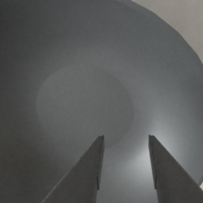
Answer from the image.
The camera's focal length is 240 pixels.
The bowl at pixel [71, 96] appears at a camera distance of 193 mm.
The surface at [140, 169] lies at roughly 203 mm from the camera.
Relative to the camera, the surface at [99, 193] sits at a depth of 214 mm.
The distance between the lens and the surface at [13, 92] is 193 mm.
